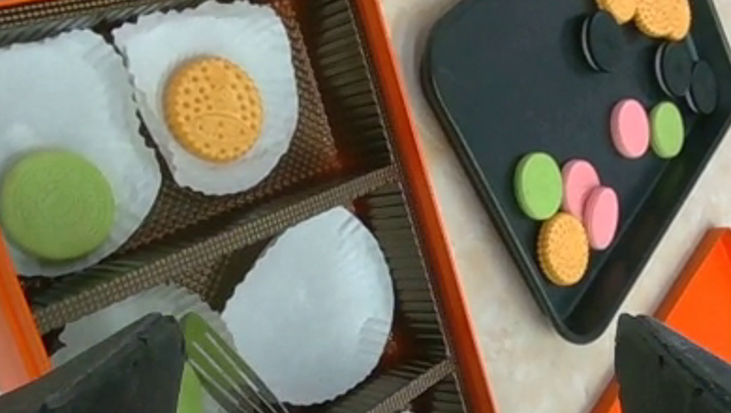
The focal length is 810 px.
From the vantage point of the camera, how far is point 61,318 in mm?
289

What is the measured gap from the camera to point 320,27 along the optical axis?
40.7 centimetres

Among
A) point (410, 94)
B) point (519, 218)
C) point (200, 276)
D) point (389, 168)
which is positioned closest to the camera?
point (200, 276)

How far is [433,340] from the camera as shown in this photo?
418 mm

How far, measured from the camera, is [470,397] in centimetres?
42.1

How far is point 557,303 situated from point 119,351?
0.458 metres

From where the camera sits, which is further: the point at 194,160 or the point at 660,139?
the point at 660,139

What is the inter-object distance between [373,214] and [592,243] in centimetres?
21.4

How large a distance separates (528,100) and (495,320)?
150 mm

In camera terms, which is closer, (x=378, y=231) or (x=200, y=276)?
(x=200, y=276)

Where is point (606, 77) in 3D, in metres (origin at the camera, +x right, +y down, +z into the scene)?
(0.182, -0.097, 0.610)

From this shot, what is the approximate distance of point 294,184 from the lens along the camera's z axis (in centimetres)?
40.0

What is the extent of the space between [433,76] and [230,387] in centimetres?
20.6

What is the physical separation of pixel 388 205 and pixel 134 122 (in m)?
0.134

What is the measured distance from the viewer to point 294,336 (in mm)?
395

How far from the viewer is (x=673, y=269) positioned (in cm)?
65.9

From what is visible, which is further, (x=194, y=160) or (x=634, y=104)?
(x=634, y=104)

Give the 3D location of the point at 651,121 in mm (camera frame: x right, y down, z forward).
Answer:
(228, -68, 640)

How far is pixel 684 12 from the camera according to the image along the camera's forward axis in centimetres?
67.1

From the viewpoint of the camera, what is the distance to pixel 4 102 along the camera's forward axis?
0.312 metres

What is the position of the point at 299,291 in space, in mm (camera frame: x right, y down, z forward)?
(-32, 42, 402)

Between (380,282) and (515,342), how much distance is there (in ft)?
0.464

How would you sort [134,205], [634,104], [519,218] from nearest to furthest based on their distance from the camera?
[134,205] → [519,218] → [634,104]
